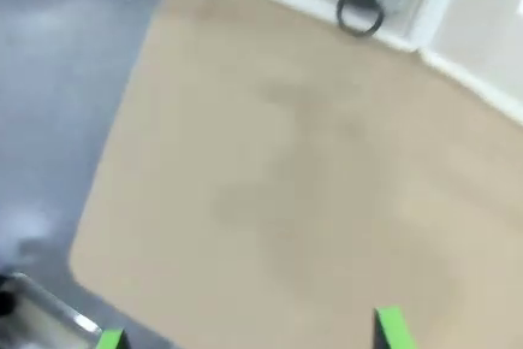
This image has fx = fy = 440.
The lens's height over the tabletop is 45.4 cm.
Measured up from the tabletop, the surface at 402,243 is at 0.0 cm.
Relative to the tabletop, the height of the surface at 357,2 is 8.0 cm.
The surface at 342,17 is 7.6 cm above the tabletop.
